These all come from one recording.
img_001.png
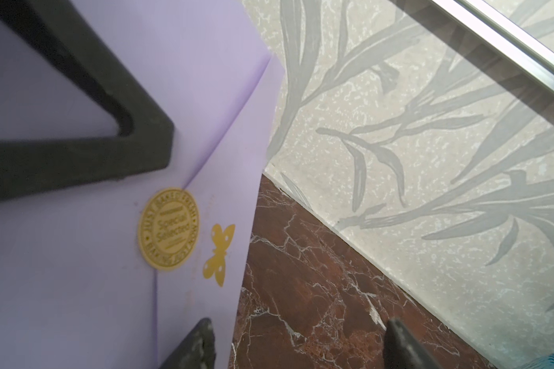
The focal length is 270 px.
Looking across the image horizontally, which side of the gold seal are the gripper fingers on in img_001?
right

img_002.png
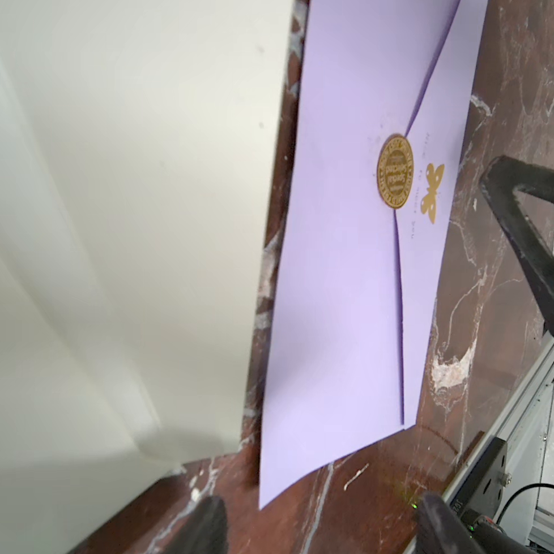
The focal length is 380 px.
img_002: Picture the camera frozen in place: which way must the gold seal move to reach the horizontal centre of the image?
left

